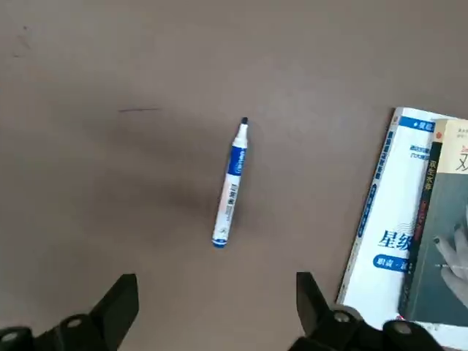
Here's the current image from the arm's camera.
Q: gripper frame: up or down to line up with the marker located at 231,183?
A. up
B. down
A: A. up
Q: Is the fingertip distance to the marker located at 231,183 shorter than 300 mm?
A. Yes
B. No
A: A. Yes
